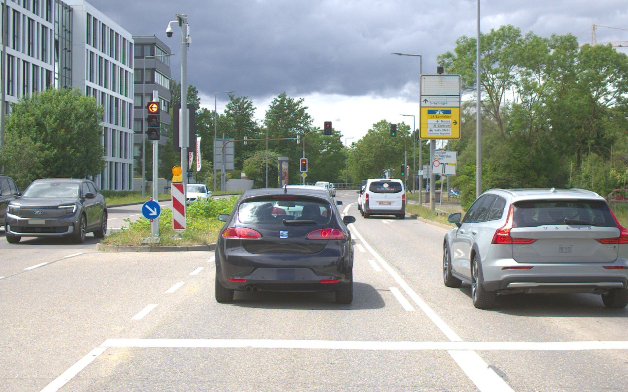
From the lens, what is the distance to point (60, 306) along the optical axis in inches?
534

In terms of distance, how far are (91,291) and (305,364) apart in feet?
22.2

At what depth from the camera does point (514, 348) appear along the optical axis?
34.8 ft

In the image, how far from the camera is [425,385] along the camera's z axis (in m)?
8.56

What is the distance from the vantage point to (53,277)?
17.8 meters

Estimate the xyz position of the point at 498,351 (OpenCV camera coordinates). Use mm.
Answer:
(1730, 1470, 10363)

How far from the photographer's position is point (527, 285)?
12.6 metres

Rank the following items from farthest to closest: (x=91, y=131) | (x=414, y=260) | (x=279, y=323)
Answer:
(x=91, y=131), (x=414, y=260), (x=279, y=323)

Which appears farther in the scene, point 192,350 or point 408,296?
point 408,296

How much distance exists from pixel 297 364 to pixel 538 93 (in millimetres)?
69065

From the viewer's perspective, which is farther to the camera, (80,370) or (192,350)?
(192,350)

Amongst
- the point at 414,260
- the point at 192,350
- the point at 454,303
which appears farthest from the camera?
the point at 414,260

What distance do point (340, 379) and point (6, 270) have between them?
37.8ft

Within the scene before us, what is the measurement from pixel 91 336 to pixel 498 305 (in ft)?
16.1

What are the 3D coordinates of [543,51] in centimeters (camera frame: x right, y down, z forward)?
(1578, -956, 7650)

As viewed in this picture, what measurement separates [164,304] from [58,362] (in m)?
4.45

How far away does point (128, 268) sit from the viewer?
64.4 ft

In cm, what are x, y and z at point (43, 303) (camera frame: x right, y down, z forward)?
(-334, 138, 1396)

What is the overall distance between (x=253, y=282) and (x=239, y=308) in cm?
60

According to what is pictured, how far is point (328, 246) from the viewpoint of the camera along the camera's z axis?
13.3 metres

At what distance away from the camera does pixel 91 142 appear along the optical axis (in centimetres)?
5510

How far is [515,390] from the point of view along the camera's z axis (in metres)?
8.42

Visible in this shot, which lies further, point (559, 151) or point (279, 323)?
point (559, 151)
